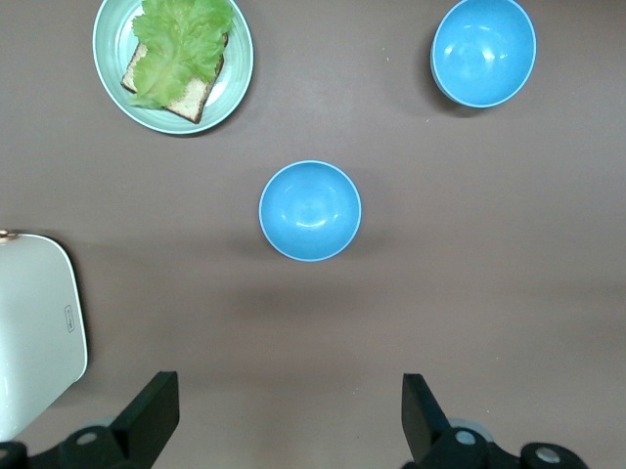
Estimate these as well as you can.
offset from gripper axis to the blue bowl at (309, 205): Right 0 mm / up 76 mm
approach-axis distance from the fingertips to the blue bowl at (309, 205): 384 mm
